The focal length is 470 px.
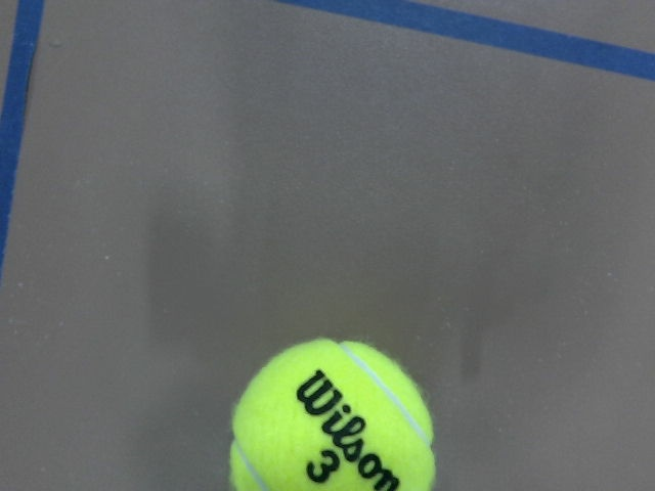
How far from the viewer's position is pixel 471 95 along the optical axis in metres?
0.188

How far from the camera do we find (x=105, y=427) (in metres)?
0.201

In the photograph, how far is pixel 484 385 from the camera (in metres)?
0.200

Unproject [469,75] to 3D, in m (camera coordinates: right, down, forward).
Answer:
(0.056, -0.067, 0.187)

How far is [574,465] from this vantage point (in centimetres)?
20.3

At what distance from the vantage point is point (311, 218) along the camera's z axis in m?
0.192

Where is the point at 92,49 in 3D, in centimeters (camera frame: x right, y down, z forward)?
(-9.3, -7.7, 18.6)

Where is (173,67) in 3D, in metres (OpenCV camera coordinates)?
(-0.061, -0.070, 0.187)

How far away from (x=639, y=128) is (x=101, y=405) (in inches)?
9.83

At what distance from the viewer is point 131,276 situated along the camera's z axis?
7.66 inches

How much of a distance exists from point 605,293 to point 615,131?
2.60 inches

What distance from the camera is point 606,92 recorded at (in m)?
0.188

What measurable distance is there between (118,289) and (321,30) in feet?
0.438

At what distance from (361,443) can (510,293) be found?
0.317 ft

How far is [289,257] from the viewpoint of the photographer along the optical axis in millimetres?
194

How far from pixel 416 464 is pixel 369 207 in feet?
0.315

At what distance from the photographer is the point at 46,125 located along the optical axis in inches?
7.44

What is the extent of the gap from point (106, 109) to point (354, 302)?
4.97 inches
